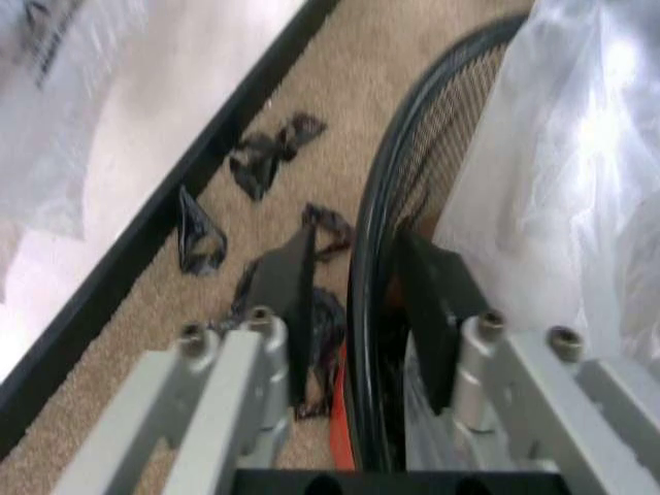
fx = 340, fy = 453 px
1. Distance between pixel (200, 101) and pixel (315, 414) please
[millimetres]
265
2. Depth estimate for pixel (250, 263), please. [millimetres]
379
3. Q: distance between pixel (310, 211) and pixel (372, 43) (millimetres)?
244
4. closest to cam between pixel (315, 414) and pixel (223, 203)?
pixel (315, 414)
